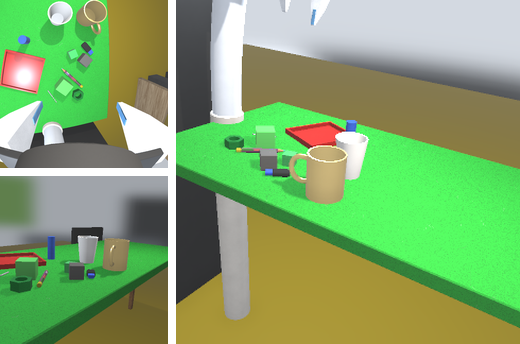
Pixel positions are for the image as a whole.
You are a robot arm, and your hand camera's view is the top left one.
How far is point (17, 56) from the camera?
0.34 m

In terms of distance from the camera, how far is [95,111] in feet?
1.69

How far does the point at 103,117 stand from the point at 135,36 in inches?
47.03

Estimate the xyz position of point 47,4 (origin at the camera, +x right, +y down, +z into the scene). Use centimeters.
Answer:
(-12.2, -26.8, 31.5)

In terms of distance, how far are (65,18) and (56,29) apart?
5.0cm

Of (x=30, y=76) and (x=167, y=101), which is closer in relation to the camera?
(x=30, y=76)

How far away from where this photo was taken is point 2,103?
370 mm

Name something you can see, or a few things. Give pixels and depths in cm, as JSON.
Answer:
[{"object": "plug", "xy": [87, 48], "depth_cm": 40.0}, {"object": "block", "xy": [72, 54], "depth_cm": 37.5}, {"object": "cup", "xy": [60, 13], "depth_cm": 33.2}, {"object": "pencil", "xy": [72, 78], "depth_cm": 42.1}, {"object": "tray", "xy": [21, 71], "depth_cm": 36.0}, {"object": "cylinder", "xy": [24, 40], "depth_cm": 26.8}]

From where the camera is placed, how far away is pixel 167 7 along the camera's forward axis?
4.288 ft

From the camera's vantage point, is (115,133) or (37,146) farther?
(115,133)

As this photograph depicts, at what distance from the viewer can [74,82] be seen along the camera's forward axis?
17.24 inches

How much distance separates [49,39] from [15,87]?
0.21 metres

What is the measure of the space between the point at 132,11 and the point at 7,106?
1.55 m

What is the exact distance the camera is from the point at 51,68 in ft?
1.29

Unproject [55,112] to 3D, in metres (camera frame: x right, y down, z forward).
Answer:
(-0.118, 0.118, 0.455)

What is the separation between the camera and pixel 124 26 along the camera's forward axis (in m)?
1.20

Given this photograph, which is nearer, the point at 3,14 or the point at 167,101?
the point at 3,14

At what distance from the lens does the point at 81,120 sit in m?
0.51
